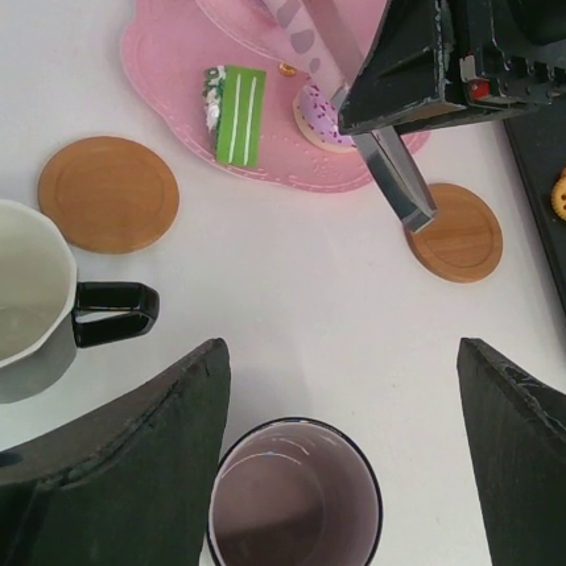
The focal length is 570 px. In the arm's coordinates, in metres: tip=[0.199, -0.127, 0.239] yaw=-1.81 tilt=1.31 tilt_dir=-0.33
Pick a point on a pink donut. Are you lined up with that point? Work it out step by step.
Pink donut: at (313, 110)
Going straight down, the gripper lands at: (248, 435)
Gap right in the image ≈ 0.041 m
Gap up in the image ≈ 0.256 m
Image right, in the arm's axes = (cos(yaw), sin(yaw)) = (cos(-1.81), sin(-1.81)) = (-0.237, -0.972)
Image up, in the arm's axes = (-sin(yaw), cos(yaw)) = (0.972, -0.237)
Move = gap right × image right + gap up × image up = 0.041 × (-0.237, -0.972) + 0.256 × (0.972, -0.237) = (0.239, -0.101) m
Goal = tip + move = (0.199, -0.127) + (0.239, -0.101) = (0.438, -0.228) m
Length of the move = √(0.239² + (-0.101)²) = 0.259 m
Lined up (within 0.02 m)? 0.259 ≥ 0.02, so no
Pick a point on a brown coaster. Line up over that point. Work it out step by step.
Brown coaster: at (107, 182)
Going straight down, the gripper lands at: (248, 435)
Gap right in the image ≈ -0.097 m
Gap up in the image ≈ 0.178 m
Image right, in the arm's axes = (cos(yaw), sin(yaw)) = (cos(-1.81), sin(-1.81)) = (-0.237, -0.972)
Image up, in the arm's axes = (-sin(yaw), cos(yaw)) = (0.972, -0.237)
Move = gap right × image right + gap up × image up = -0.097 × (-0.237, -0.972) + 0.178 × (0.972, -0.237) = (0.196, 0.052) m
Goal = tip + move = (0.199, -0.127) + (0.196, 0.052) = (0.395, -0.075) m
Length of the move = √(0.196² + 0.052²) = 0.203 m
Lined up before moving (within 0.02 m)? 0.203 ≥ 0.02, so no
